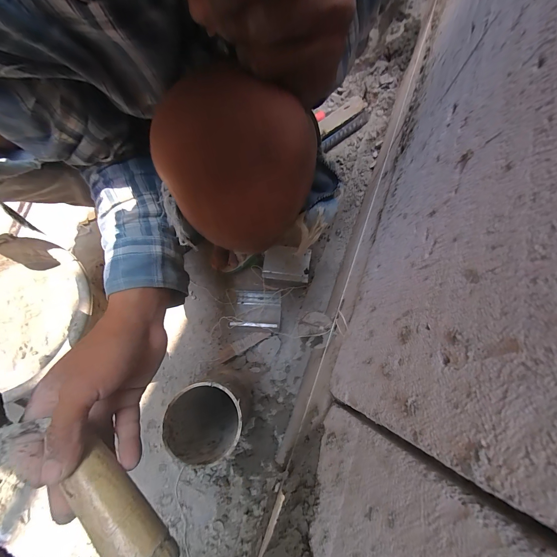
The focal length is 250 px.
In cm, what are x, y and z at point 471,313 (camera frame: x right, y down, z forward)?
(5.8, 1.1, 7.4)

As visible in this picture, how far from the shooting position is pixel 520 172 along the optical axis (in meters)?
0.08

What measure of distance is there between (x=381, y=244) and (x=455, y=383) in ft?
0.54

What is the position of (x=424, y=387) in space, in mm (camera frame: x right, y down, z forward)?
(49, 37, 83)

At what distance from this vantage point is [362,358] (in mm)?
157

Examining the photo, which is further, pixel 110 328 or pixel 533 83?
pixel 110 328

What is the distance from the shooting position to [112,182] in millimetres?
282

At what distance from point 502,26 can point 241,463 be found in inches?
20.86

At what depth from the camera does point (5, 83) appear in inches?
7.26

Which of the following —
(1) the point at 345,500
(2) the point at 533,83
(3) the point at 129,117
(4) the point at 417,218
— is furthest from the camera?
(3) the point at 129,117

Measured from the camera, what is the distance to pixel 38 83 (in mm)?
193

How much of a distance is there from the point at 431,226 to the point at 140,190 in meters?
0.29

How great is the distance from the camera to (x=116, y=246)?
250 mm

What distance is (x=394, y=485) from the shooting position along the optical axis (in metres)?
0.08

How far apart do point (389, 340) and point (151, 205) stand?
27.6 centimetres

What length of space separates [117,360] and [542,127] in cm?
26.0

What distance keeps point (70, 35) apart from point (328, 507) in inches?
12.89

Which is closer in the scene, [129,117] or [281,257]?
[129,117]

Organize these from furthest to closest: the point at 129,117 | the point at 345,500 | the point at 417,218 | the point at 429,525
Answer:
1. the point at 129,117
2. the point at 417,218
3. the point at 345,500
4. the point at 429,525

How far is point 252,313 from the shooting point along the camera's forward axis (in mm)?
506

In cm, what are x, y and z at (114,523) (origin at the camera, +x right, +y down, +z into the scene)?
(-10.5, 15.8, 15.9)

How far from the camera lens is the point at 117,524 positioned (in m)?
0.16
